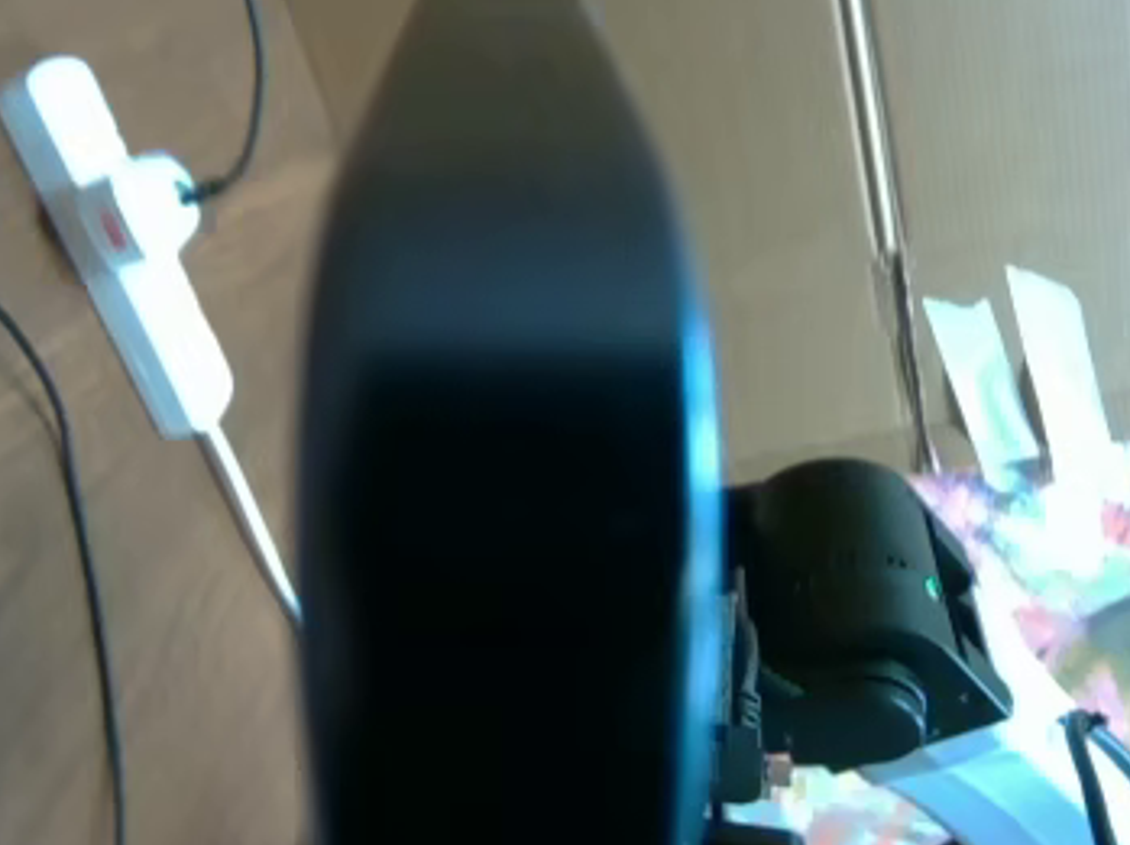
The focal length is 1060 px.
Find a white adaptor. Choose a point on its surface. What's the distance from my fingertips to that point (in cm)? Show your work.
Where the fingertips would meet: at (493, 775), depth ≈ 9.5 cm
White adaptor: at (124, 218), depth ≈ 51.8 cm
Forward = object depth − fingertip depth = 51.8 − 9.5 = 42.3 cm
Right of the fingertips ≈ -18.7 cm
Down from the fingertips ≈ -12.5 cm
Total distance = √(forward² + right² + down²) = √(42.3² + (-18.7)² + (-12.5)²) = 47.9 cm
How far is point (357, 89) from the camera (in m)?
0.90
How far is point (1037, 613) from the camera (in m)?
1.03
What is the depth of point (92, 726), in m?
0.50
